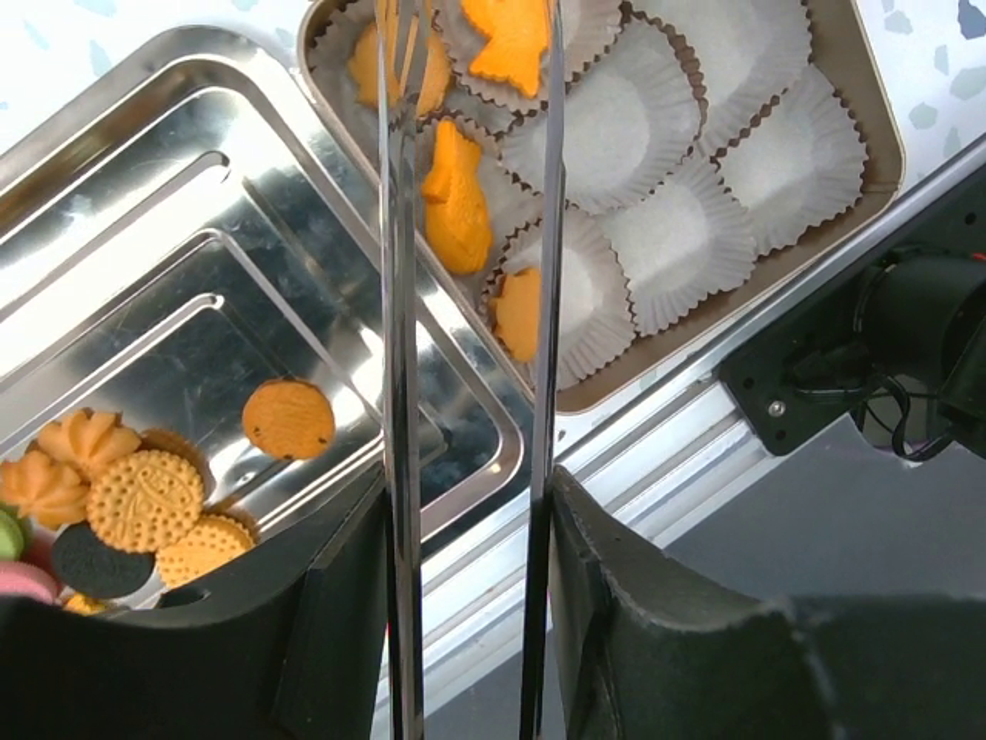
**Question:** Should someone behind the camera, looking the same way, grab the orange cookie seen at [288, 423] with their left or right hand to avoid reaching across their body?
**Answer:** left

**Question:** With x growing to the right, is centre_x minus the silver tray seen at [190, 255]'s x less than zero?
**Answer:** no

**Question:** Want the brown box seen at [840, 47] farther from the image centre? Push it from which side, right or left?
**Answer:** left

